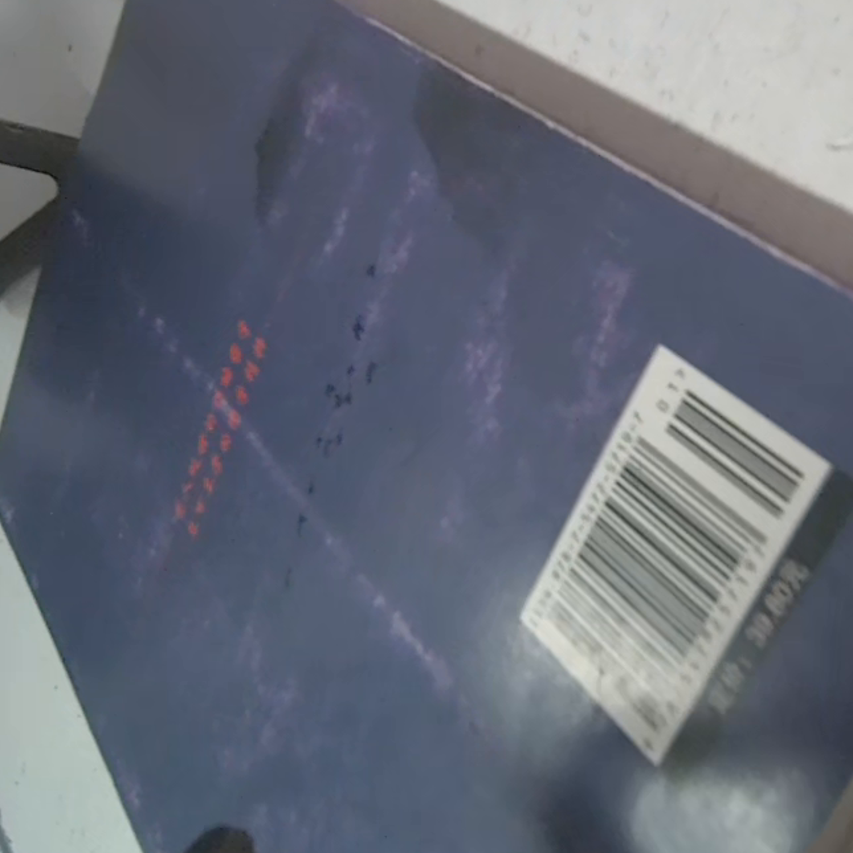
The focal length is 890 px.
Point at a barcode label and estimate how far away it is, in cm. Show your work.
Position in the image: (685, 547)
Opposite edges: (584, 687), (746, 406)
Apparent size = sqrt((746 - 584)^2 + (687 - 406)^2) = 324 px
True size: about 3.8 cm
Depth = focal length * true size / apparent size = 890 * 3.8 / 324 = 10.4 cm
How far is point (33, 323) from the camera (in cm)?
22.7
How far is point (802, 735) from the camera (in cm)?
9.3
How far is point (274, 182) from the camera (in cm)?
16.2
